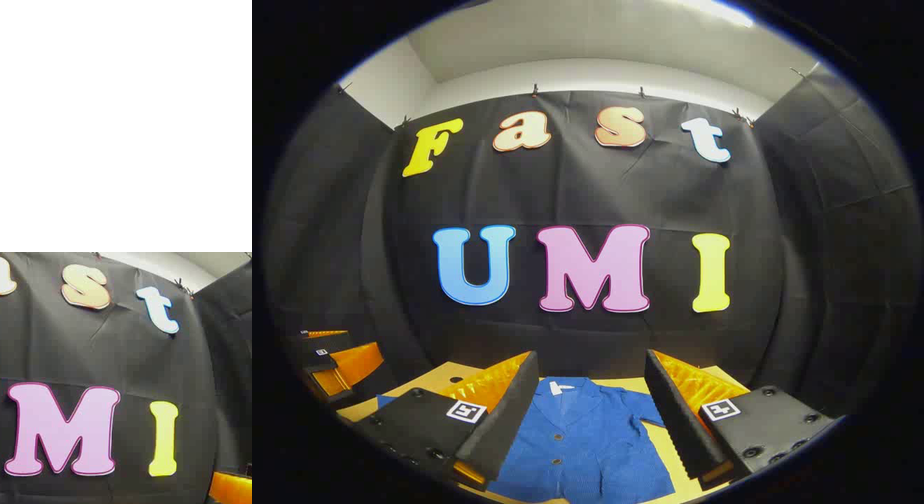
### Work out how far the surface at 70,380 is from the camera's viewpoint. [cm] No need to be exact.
81cm

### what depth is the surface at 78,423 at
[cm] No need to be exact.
78cm

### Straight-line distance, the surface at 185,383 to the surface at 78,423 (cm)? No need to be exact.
60cm

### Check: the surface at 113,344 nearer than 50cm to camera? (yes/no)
No

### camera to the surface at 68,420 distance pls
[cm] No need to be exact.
77cm

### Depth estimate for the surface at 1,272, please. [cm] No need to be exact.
78cm

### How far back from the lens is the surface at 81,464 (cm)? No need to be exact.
76cm

